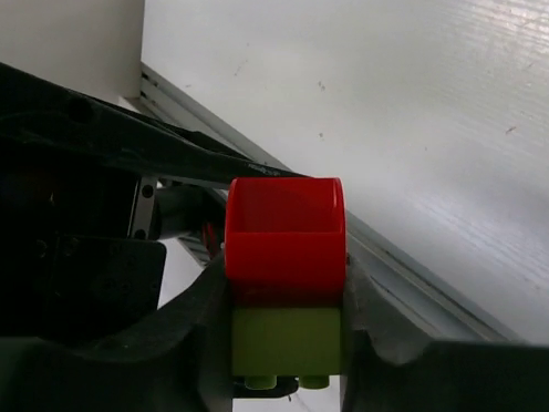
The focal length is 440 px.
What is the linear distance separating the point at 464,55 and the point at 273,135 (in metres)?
0.20

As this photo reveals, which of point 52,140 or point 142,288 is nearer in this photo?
point 52,140

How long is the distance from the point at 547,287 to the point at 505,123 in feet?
0.32

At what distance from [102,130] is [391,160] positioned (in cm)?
22.2

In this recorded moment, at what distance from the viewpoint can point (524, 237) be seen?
242 mm

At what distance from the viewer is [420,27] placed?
27.9 cm

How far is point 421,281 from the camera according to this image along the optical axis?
0.31 metres

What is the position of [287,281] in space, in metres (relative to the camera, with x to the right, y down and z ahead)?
(0.003, 0.020, 0.114)

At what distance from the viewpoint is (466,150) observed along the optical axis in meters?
0.26

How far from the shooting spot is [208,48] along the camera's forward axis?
49.9 cm

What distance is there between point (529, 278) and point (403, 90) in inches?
5.78

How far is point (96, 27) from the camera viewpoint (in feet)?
2.18

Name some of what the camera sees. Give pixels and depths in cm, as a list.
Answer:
- red lego (282, 236): 11.3 cm

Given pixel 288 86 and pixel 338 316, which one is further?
pixel 288 86

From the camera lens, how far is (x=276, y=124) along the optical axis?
0.42 meters

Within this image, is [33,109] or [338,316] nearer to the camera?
[338,316]

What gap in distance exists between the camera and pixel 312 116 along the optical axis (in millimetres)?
374

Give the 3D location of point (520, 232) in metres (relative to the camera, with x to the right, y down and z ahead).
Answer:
(0.144, 0.015, 0.243)
